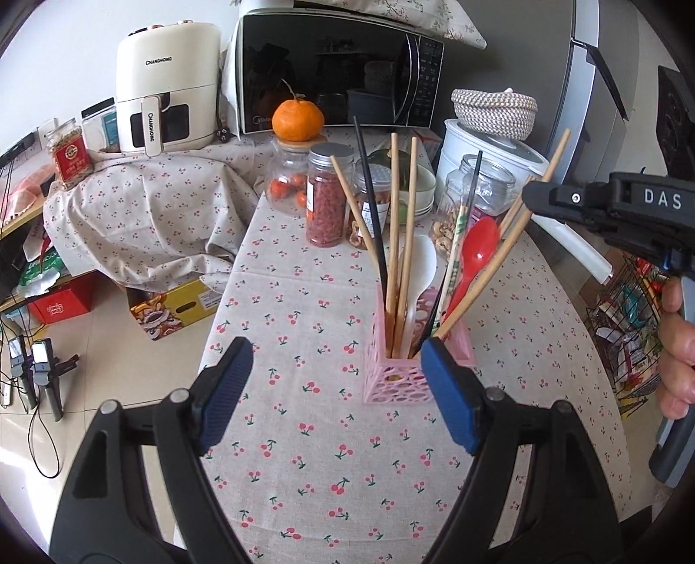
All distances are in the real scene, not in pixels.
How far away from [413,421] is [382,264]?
163 mm

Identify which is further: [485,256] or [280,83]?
[280,83]

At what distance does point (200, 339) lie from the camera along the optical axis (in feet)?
1.98

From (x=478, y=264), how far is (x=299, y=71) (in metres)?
0.45

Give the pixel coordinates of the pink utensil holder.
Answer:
[417,369]

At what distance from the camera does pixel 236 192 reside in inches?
20.50

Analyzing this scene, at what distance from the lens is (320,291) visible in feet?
1.12

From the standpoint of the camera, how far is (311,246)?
0.40 m

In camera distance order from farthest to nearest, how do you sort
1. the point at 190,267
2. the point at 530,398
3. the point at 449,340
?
the point at 190,267, the point at 530,398, the point at 449,340

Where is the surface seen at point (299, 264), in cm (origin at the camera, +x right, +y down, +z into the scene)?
(-5.0, -1.1, 37.2)

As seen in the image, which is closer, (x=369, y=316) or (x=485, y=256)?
(x=485, y=256)

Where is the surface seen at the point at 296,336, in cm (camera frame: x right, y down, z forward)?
(-4.4, 7.3, 29.3)

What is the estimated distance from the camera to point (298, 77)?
393mm

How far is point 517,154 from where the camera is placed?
36.2cm

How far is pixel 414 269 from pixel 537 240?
572mm

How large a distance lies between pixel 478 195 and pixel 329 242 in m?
0.23

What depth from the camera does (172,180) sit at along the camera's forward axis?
0.42m

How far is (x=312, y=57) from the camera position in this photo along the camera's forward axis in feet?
1.21
